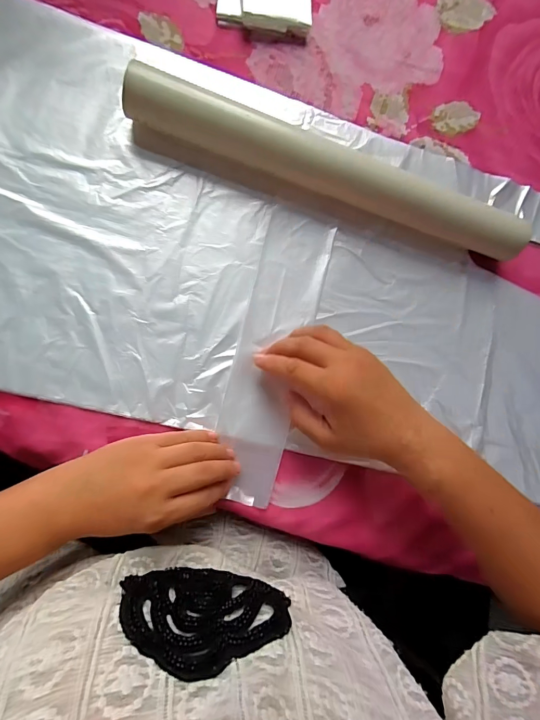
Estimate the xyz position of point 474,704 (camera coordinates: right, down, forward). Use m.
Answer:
(0.126, 0.211, 0.224)

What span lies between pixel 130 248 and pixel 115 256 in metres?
0.013

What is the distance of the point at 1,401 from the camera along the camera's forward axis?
28.3 centimetres

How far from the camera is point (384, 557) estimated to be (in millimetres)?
339

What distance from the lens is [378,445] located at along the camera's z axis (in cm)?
26.0

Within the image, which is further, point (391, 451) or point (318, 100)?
point (318, 100)

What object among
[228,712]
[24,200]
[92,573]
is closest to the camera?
[228,712]

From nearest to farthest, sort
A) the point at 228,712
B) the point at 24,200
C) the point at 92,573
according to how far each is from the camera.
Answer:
1. the point at 228,712
2. the point at 92,573
3. the point at 24,200

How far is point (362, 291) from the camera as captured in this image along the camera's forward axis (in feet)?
1.106

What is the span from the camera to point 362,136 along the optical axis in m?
0.337

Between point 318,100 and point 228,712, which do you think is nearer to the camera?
point 228,712

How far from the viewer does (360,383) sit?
25.6 centimetres

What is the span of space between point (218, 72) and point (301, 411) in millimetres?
300

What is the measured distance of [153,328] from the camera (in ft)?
0.992

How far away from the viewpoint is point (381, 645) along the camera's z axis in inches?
9.55

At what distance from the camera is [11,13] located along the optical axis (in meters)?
0.282

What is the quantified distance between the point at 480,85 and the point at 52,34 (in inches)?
15.35

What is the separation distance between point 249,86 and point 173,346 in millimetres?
238

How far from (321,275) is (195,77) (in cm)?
19.9

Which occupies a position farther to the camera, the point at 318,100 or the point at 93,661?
the point at 318,100

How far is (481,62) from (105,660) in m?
0.562

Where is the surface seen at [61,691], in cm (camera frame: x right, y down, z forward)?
(-9.1, 14.4, 15.8)

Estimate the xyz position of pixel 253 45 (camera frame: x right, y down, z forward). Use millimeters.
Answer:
(-15, -279, 323)
